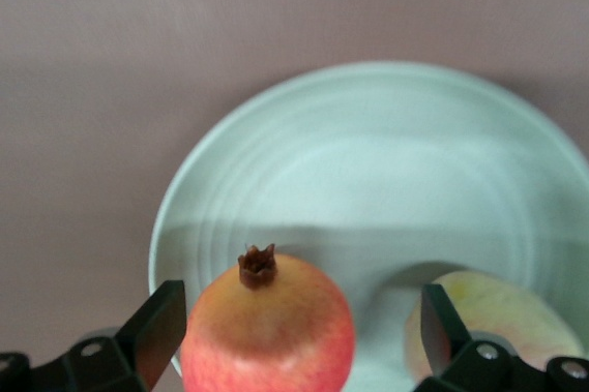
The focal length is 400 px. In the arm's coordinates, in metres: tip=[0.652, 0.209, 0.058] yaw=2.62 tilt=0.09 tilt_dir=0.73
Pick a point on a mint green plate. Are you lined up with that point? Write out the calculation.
Mint green plate: pixel (391, 174)
Going straight down, the gripper lands at: (309, 278)
Offset right in the image ≈ 0.041 m
Offset up in the image ≈ 0.034 m
Image right, in the arm's axes = (cos(yaw), sin(yaw)) = (cos(2.62), sin(2.62)) = (-0.867, 0.498)
Image up, in the arm's axes = (-sin(yaw), cos(yaw)) = (-0.498, -0.867)
Move = offset right × image right + offset up × image up = 0.041 × (-0.867, 0.498) + 0.034 × (-0.498, -0.867) = (-0.052, -0.009) m
Goal = tip + move = (0.652, 0.209) + (-0.052, -0.009) = (0.600, 0.200) m
Distance to move = √((-0.052)² + (-0.009)²) = 0.053 m
Lined up (within 0.02 m)? 0.053 ≥ 0.02, so no
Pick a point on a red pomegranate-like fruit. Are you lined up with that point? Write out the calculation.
Red pomegranate-like fruit: pixel (270, 327)
Going straight down, the gripper lands at: (309, 278)
Offset right in the image ≈ -0.013 m
Offset up in the image ≈ -0.009 m
Image right, in the arm's axes = (cos(yaw), sin(yaw)) = (cos(2.62), sin(2.62)) = (-0.867, 0.498)
Image up, in the arm's axes = (-sin(yaw), cos(yaw)) = (-0.498, -0.867)
Move = offset right × image right + offset up × image up = -0.013 × (-0.867, 0.498) + (-0.009) × (-0.498, -0.867) = (0.016, 0.001) m
Goal = tip + move = (0.652, 0.209) + (0.016, 0.001) = (0.668, 0.210) m
Distance to move = √(0.016² + 0.001²) = 0.016 m
Lined up (within 0.02 m)? 0.016 < 0.02, so yes
